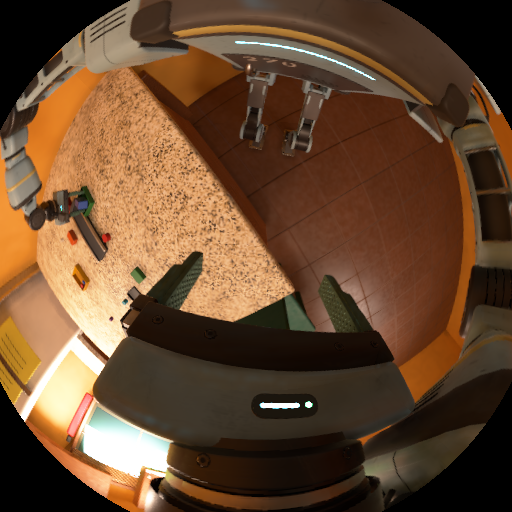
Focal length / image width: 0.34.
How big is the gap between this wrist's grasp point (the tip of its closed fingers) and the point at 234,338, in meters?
0.098

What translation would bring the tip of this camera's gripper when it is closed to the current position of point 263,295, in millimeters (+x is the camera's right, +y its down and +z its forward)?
(16, 105, 362)

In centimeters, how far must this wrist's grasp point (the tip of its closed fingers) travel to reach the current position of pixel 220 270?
35.1

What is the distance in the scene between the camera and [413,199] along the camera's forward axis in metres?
1.078

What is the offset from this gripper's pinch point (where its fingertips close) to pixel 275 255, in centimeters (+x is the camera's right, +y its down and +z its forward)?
(14.7, -2.0, 119.8)

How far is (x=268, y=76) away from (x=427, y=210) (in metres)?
1.890

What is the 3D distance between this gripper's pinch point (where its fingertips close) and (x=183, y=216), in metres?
0.359

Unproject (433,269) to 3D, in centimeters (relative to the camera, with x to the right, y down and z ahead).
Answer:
(229.0, 17.4, 135.9)

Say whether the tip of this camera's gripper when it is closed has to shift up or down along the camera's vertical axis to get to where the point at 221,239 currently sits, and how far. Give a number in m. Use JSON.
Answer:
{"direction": "up", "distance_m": 0.059}

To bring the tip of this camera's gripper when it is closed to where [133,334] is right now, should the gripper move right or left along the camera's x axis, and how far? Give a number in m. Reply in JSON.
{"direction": "left", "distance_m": 0.049}

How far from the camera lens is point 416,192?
1.047m

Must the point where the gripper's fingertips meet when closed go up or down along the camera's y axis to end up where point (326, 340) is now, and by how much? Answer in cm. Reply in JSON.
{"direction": "down", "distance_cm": 1.9}

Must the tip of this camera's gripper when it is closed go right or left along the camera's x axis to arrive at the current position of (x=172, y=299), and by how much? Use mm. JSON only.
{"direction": "left", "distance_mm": 55}

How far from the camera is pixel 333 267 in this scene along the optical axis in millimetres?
1378

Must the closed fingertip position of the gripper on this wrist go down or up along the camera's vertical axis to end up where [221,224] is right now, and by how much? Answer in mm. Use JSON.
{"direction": "up", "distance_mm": 97}

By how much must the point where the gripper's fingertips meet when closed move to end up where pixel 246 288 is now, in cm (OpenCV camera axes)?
(-3.6, 8.1, 35.4)

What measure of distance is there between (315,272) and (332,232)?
369 millimetres

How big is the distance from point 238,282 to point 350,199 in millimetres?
1140

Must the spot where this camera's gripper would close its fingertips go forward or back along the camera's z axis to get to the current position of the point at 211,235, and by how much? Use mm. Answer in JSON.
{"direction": "forward", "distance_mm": 292}

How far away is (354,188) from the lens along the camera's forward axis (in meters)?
1.107
